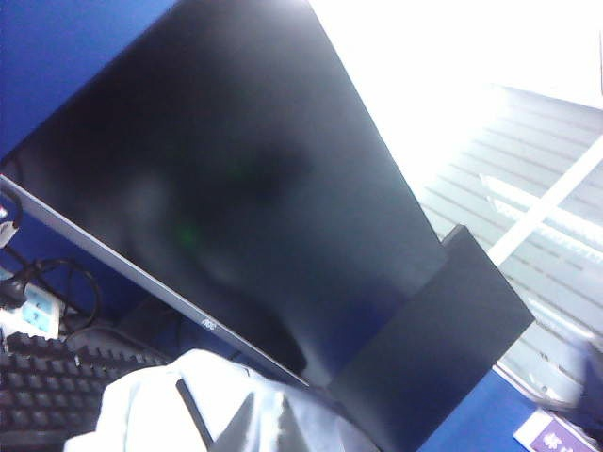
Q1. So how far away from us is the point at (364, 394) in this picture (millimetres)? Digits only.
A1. 816

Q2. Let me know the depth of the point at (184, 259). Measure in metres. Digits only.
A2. 0.536

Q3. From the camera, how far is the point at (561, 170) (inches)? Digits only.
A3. 51.4

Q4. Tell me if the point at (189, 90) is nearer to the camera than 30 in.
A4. Yes

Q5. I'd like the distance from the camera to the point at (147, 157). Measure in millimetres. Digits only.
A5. 461

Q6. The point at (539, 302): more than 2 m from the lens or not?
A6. No

